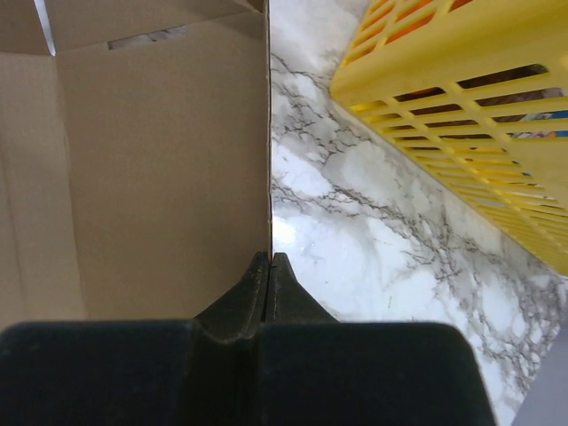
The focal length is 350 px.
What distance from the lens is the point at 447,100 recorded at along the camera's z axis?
6.88 inches

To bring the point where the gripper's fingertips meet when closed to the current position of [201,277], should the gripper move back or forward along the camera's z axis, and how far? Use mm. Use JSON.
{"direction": "forward", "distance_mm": 24}

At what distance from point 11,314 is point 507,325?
1.552 ft

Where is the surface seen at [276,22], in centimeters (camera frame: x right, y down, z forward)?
(-0.7, -13.5, 24.3)

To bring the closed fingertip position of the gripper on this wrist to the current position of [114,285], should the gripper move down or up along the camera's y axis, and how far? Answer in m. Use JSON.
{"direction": "down", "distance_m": 0.021}

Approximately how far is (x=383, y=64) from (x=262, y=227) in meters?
0.114

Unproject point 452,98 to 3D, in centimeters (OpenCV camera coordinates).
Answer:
(8.2, -5.8, 17.2)

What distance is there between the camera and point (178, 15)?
0.516 ft

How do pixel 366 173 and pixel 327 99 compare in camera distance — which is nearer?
pixel 327 99

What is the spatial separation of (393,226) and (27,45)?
28.5cm

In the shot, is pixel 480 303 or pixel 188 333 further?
pixel 480 303

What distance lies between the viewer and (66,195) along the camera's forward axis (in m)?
0.199

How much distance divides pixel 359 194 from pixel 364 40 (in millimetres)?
117

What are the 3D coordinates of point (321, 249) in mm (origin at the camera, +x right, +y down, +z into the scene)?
(29, 28, 284)

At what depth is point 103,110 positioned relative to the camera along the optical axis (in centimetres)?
18.3

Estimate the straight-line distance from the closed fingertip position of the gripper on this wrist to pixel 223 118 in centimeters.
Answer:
6.8

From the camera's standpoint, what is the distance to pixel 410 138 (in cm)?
25.8

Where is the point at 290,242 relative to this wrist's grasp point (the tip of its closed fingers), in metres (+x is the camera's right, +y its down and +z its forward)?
(0.009, 0.002, 0.122)

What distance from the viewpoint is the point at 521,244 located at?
37.2 cm

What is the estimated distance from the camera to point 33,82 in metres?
0.186

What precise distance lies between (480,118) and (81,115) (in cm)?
21.1

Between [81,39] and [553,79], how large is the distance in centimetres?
21.5

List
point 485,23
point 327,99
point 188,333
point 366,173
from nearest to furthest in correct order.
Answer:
point 188,333
point 485,23
point 327,99
point 366,173

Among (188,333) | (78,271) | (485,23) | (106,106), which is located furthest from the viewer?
(78,271)

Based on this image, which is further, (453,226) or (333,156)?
(453,226)

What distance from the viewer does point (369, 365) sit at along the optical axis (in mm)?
32

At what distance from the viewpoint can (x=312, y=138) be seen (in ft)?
0.875
